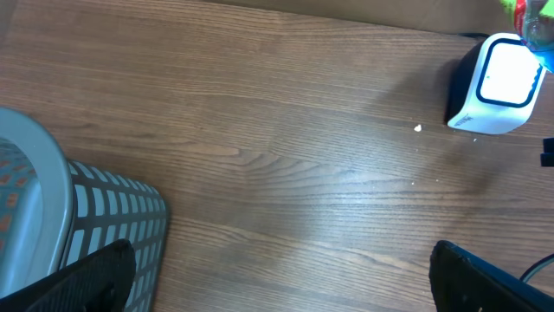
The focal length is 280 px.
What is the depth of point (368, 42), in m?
0.48
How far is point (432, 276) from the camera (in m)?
0.09
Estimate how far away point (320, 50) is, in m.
0.48
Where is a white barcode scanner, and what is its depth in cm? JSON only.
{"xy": [499, 74], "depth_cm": 37.8}
